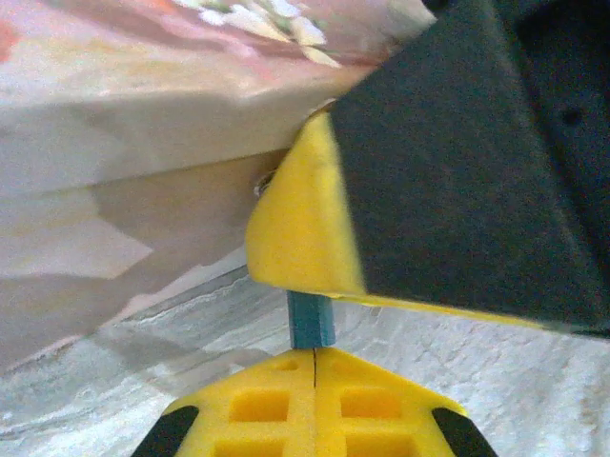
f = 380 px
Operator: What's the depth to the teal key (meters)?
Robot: 0.09m.
